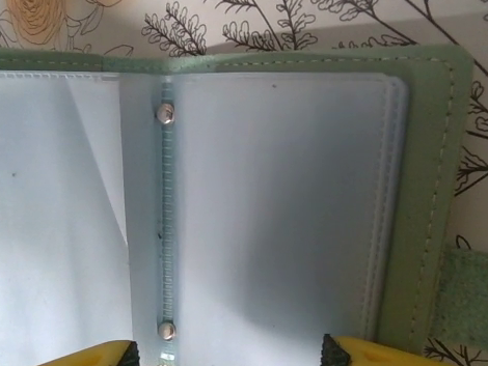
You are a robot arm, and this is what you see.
Pushing the green cover at pixel [436, 73] from its right side in the image, would it travel toward the edge or the middle of the photo?
1. the edge
2. the middle

2. the middle

Which side border of the image, right or left, has more space between it and the green cover at pixel [436, 73]?
1. left
2. right

1. left

